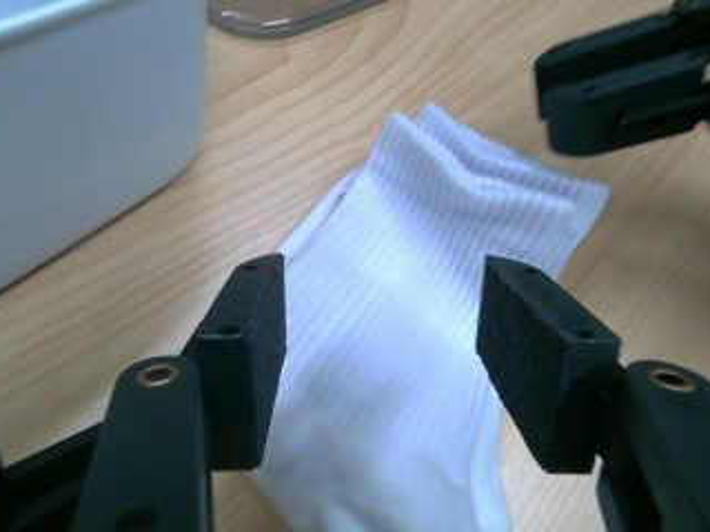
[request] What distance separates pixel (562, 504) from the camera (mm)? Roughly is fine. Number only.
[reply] 213
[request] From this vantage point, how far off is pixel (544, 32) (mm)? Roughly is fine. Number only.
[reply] 371
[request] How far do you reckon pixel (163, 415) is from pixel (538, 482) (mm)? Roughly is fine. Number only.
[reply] 202
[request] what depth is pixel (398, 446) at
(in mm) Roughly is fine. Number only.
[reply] 204
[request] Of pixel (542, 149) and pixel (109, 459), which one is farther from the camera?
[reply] pixel (542, 149)
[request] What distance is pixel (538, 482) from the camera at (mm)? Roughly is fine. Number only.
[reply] 216
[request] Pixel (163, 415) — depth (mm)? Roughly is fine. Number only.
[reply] 62
